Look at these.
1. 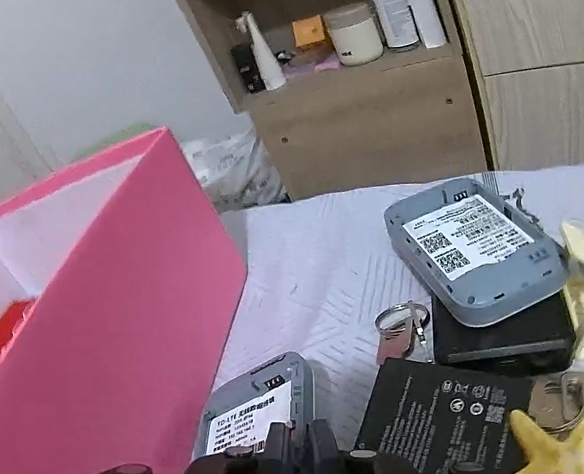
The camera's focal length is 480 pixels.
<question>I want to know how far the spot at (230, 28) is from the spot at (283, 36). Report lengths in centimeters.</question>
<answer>13.1 cm</answer>
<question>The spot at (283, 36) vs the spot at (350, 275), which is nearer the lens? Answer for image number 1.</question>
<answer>The spot at (350, 275)</answer>
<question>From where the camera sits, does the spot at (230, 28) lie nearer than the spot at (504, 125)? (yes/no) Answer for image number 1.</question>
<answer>No</answer>
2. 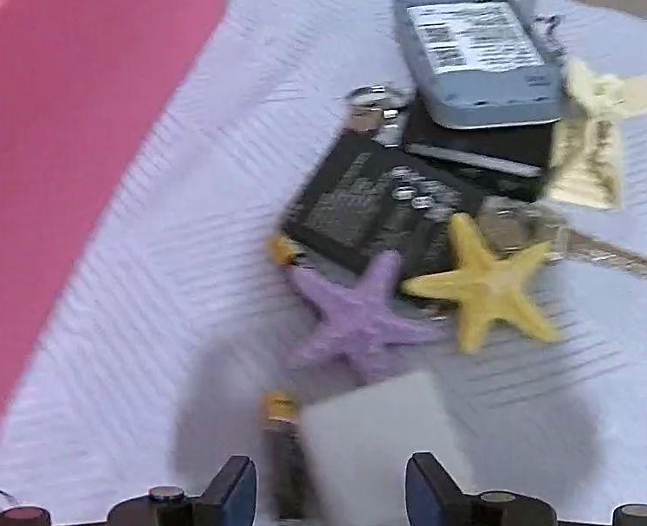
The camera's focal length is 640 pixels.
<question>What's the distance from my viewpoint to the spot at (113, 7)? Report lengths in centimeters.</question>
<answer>23.3 cm</answer>
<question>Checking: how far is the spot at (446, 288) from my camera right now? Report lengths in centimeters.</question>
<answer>21.4 cm</answer>
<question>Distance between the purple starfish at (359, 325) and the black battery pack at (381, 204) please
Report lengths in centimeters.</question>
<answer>4.9 cm</answer>
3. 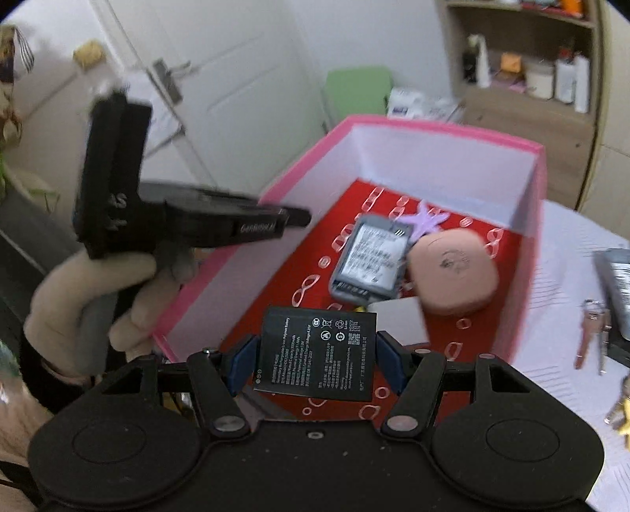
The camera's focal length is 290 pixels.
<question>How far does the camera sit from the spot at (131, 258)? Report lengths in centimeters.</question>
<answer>14.3 cm</answer>
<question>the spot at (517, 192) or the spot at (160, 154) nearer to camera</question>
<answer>The spot at (517, 192)</answer>
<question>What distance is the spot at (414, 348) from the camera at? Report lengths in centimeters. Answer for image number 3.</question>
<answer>20.7 cm</answer>
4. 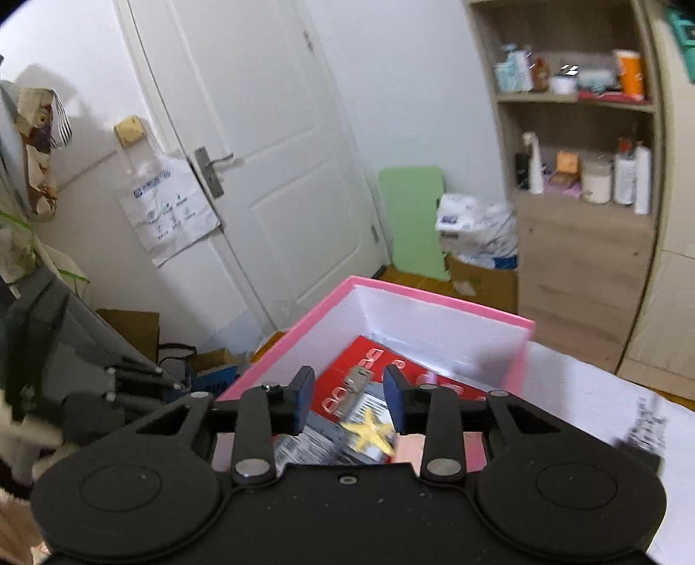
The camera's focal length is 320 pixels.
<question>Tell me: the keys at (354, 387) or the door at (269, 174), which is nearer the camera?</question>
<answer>The keys</answer>
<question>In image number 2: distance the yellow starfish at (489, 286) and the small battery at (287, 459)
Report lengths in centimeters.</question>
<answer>8.7 cm</answer>
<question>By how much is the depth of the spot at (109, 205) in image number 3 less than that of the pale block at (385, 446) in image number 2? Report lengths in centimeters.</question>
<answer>5.5 cm</answer>
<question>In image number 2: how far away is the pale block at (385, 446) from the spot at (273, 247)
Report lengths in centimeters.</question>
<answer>9.4 cm</answer>
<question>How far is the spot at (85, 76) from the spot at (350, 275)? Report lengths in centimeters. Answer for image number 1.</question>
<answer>138.7 cm</answer>
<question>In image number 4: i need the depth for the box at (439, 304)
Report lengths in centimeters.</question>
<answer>30.4 cm</answer>
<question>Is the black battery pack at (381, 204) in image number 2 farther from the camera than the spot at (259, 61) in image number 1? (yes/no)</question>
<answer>No</answer>
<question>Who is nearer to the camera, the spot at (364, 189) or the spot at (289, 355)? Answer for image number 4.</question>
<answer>The spot at (289, 355)</answer>
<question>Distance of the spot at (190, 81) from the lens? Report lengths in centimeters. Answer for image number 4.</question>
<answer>86.7 cm</answer>
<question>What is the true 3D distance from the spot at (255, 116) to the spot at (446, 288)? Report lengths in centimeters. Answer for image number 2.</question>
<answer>12.5 cm</answer>
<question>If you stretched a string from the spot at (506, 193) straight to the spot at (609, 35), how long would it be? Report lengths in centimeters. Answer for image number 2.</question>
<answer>14.0 cm</answer>
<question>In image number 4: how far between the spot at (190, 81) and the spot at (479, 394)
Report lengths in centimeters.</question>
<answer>125.5 cm</answer>
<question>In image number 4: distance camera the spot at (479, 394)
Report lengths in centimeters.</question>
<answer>29.7 cm</answer>
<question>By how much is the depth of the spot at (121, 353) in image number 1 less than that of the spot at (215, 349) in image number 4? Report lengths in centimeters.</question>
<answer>106.7 cm</answer>
